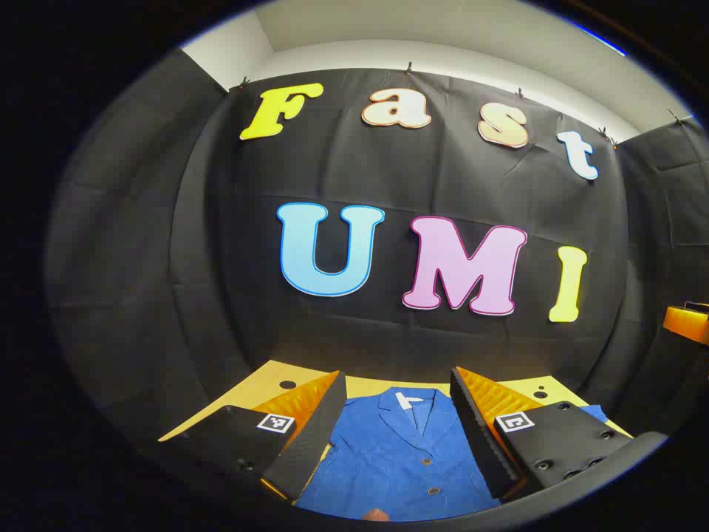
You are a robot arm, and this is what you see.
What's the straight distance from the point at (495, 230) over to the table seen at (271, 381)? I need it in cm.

92.1 centimeters

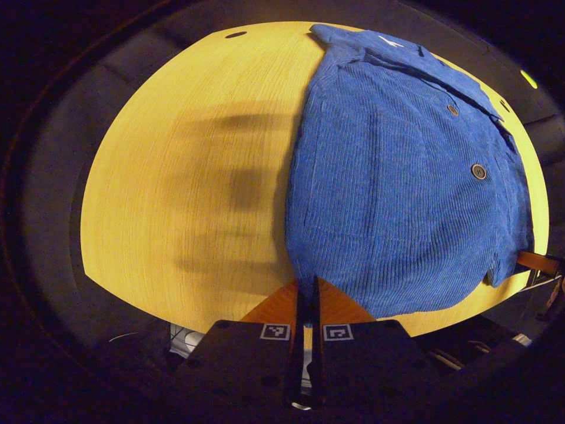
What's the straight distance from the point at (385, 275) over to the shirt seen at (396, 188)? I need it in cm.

9.0 centimeters

